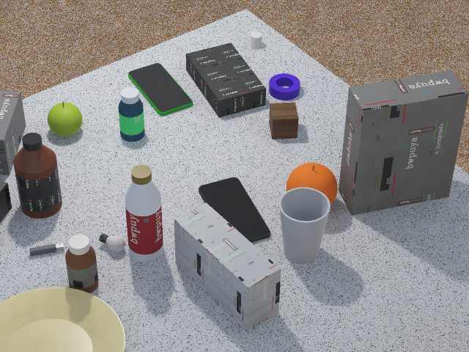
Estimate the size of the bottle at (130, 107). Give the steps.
Physical size ≈ 9.7 cm
Endpoints: (129, 87), (132, 140)
Size in pixels = √((132 - 129)² + (140 - 87)²) = 53 px
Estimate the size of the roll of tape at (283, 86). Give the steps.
Physical size ≈ 5.5 cm
Endpoints: (269, 86), (299, 86)
Size in pixels = 299 - 269 = 30 px
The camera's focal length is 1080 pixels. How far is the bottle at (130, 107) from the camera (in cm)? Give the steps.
Distance from the camera = focal length · physical size / size in pixels = 1080 · 9.7 / 53 = 197.7 cm
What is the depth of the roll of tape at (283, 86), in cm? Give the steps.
Distance from the camera = focal length · physical size / size in pixels = 1080 · 5.5 / 30 = 198.0 cm
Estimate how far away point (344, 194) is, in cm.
177.5
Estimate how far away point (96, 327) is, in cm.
156.7
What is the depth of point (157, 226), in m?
1.642
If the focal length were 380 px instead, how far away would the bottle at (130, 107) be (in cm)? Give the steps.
Distance from the camera = focal length · physical size / size in pixels = 380 · 9.7 / 53 = 69.5 cm
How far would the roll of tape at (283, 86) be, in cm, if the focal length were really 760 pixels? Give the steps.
Distance from the camera = focal length · physical size / size in pixels = 760 · 5.5 / 30 = 139.3 cm
